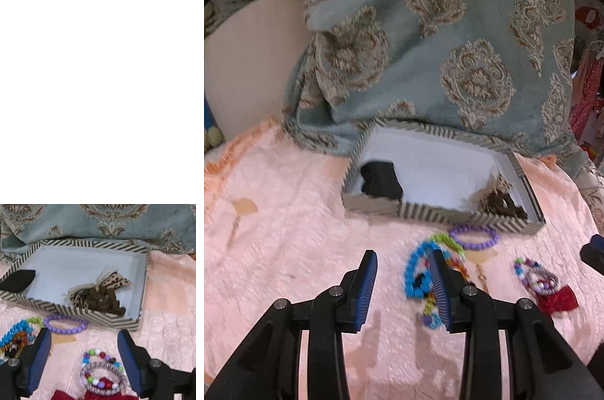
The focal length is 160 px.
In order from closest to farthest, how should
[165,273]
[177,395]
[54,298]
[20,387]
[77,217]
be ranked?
[20,387], [177,395], [54,298], [165,273], [77,217]

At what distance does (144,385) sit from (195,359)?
194 mm

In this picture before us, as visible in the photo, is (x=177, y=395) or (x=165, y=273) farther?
(x=165, y=273)

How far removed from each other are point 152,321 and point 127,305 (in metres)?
0.06

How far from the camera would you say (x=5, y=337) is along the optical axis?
253 millimetres

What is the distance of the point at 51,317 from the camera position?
0.29 metres

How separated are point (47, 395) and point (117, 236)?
1.336ft

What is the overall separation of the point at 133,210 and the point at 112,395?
422 mm

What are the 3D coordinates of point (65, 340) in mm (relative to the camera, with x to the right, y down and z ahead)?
(-53, 65, 256)

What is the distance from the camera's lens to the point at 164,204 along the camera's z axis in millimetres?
345

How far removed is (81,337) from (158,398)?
212 millimetres

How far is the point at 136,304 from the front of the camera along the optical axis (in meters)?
0.30

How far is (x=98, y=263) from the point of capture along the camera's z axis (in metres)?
0.39

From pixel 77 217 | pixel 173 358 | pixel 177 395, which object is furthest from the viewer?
pixel 77 217

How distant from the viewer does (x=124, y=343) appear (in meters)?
0.10

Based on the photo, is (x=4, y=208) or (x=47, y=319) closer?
(x=47, y=319)

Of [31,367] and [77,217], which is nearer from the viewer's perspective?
[31,367]

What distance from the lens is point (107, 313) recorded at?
267 mm

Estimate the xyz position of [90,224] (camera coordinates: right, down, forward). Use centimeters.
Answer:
(-1.9, -21.5, 40.3)

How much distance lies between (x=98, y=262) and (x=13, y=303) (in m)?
0.23

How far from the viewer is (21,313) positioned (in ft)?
0.97

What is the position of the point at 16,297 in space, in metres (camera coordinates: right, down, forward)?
(-0.168, -0.008, 0.294)

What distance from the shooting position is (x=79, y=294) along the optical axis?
296 mm
